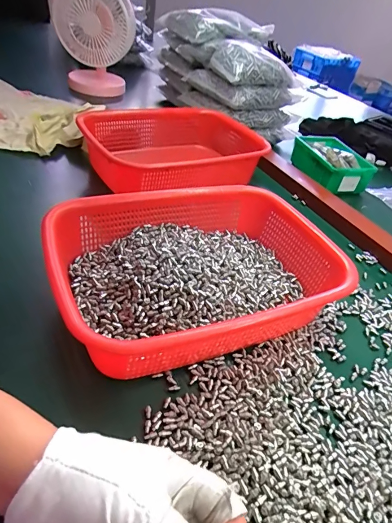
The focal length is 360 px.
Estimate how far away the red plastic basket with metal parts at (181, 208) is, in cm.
37.7
